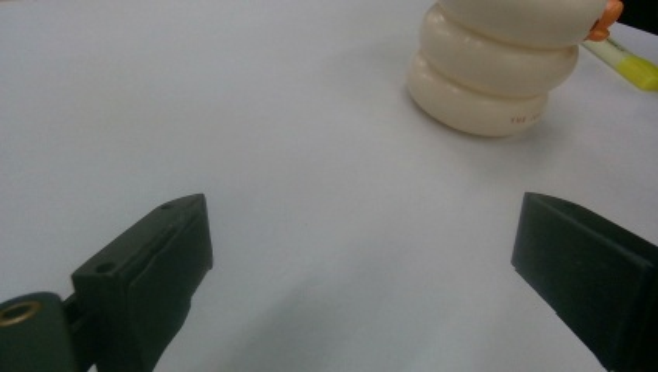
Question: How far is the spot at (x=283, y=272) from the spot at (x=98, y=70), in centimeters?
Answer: roughly 20.3 centimeters

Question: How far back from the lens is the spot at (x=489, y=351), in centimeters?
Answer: 13.8 centimeters from the camera.

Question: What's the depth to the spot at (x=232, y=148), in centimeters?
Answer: It's about 19.9 centimeters away.

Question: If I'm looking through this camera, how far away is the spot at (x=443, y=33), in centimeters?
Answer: Close to 20.4 centimeters.

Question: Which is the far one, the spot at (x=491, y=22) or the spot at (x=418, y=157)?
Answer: It's the spot at (x=418, y=157).

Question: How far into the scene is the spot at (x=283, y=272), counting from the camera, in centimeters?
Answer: Looks like 15.1 centimeters.

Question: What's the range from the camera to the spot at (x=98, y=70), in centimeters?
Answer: Around 23.4 centimeters.

